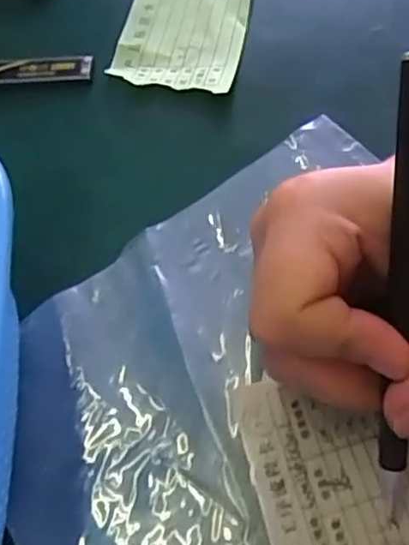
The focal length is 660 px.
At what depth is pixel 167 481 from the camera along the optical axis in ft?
0.74

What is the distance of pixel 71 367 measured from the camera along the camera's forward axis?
0.25 metres

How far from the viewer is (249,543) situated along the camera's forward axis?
214 mm

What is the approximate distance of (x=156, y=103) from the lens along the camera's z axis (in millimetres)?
313

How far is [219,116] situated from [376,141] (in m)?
0.07

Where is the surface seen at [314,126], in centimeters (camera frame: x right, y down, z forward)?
(4.9, -6.5, 28.9)

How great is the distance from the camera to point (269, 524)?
8.48 inches

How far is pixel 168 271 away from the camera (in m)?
0.26

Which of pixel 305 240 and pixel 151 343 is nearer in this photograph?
pixel 305 240

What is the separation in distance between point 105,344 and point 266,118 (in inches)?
4.99

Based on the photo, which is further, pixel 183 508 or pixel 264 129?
pixel 264 129

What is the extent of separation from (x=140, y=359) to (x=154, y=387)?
1.2 cm

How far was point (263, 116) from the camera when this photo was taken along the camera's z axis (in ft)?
0.99

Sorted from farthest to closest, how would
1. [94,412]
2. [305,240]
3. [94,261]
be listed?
[94,261]
[94,412]
[305,240]

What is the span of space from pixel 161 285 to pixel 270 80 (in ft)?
0.40

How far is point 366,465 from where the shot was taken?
219 mm

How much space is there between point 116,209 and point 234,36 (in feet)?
0.38

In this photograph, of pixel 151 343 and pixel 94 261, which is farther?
pixel 94 261

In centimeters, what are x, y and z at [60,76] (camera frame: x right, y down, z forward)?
(-7.2, -9.8, 32.6)

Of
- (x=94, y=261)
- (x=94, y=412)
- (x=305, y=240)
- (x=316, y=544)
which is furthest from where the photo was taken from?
(x=94, y=261)

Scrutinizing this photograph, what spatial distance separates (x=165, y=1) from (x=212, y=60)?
0.183ft

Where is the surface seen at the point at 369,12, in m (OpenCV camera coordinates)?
(0.088, -0.139, 0.335)

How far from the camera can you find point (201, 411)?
9.19 inches
